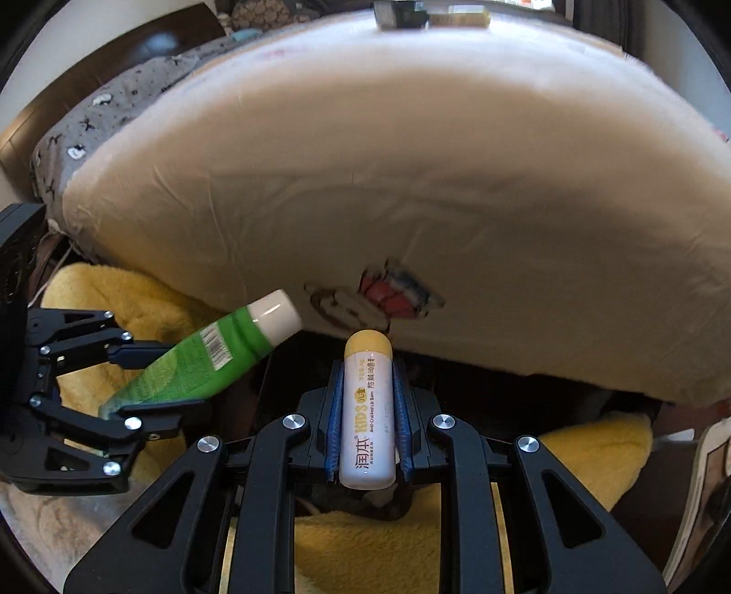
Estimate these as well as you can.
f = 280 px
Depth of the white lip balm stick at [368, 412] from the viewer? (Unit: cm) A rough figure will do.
About 9 cm.

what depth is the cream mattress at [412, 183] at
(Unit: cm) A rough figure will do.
About 12 cm.

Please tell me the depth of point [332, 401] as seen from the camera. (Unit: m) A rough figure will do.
About 0.09 m.

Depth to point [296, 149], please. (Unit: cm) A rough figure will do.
About 13 cm.

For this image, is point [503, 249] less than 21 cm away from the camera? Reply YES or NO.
YES.

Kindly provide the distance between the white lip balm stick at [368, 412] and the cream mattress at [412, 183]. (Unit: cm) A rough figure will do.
About 10 cm.

